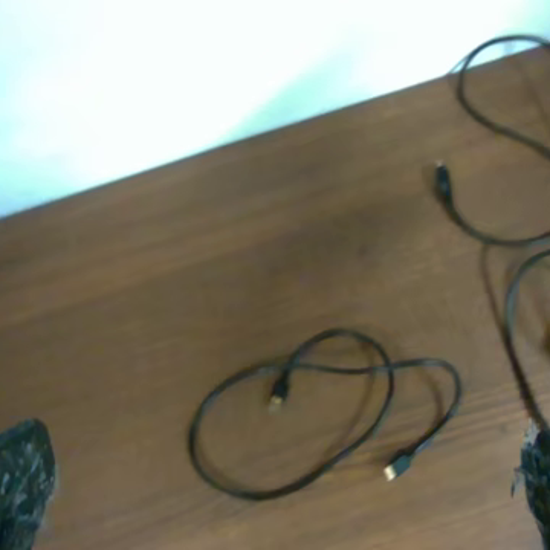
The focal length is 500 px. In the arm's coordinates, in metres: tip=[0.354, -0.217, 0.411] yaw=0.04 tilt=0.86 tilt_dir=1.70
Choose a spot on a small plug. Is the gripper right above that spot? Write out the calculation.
Small plug: pixel (399, 465)
Where the gripper would land: (342, 480)
Offset right in the picture ≈ 0.055 m
Offset up in the picture ≈ 0.014 m
Picture right, in the arm's axes = (cos(yaw), sin(yaw)) = (cos(0.04), sin(0.04)) = (0.999, 0.040)
Picture up, in the arm's axes = (-sin(yaw), cos(yaw)) = (-0.040, 0.999)
Move = offset right × picture right + offset up × picture up = 0.055 × (0.999, 0.040) + 0.014 × (-0.040, 0.999) = (0.054, 0.016) m
Goal = tip + move = (0.354, -0.217) + (0.054, 0.016) = (0.408, -0.201) m
Length of the move = √(0.054² + 0.016²) = 0.056 m
Lined up (within 0.02 m)? 0.056 ≥ 0.02, so no
